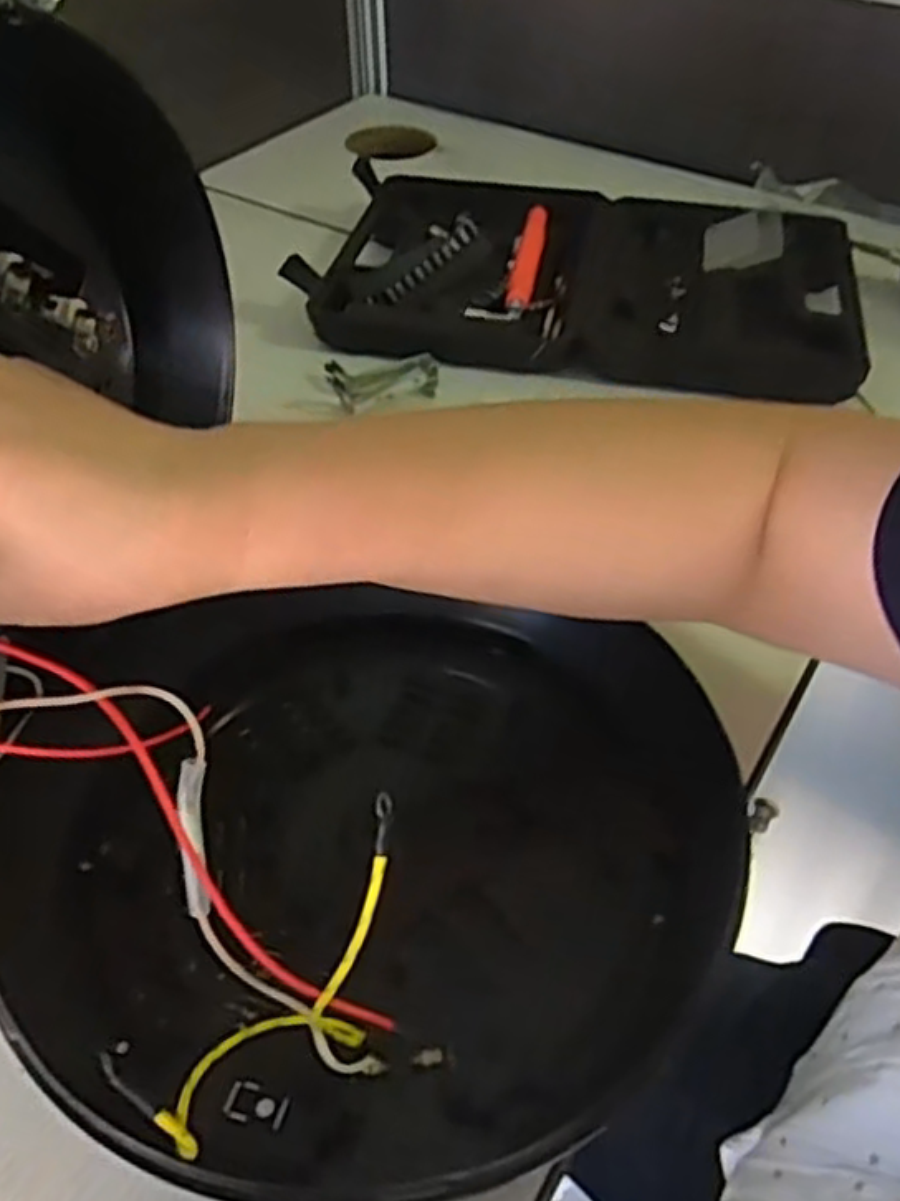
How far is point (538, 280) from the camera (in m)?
0.640
